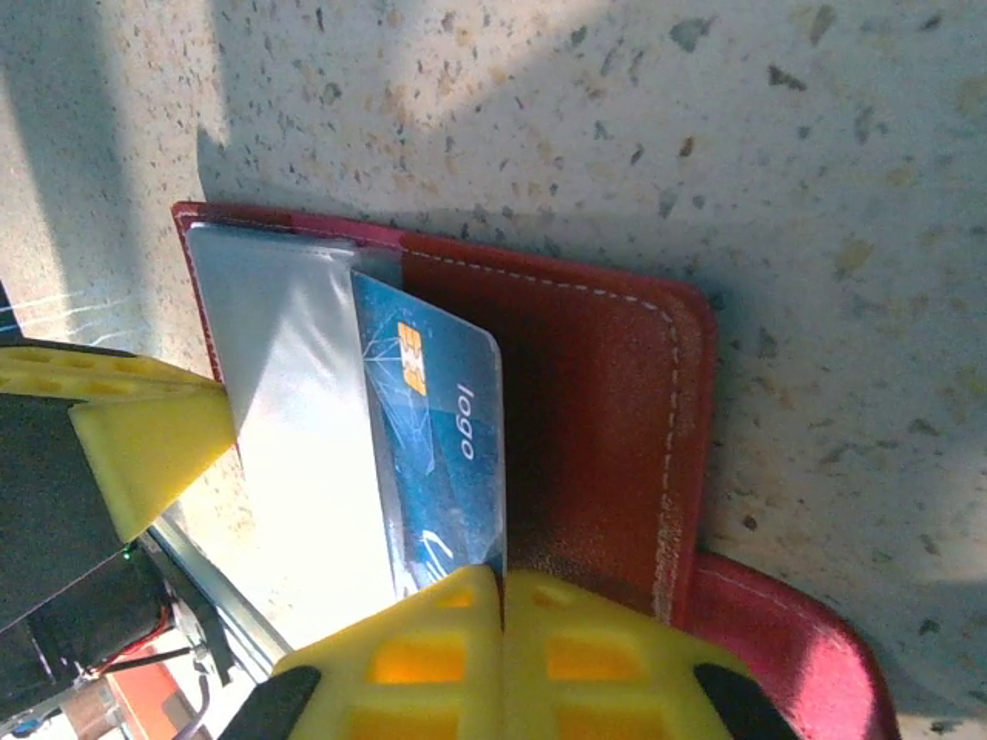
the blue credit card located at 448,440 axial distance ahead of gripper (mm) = 14
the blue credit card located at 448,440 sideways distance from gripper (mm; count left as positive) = 9
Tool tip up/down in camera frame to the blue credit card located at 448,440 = up
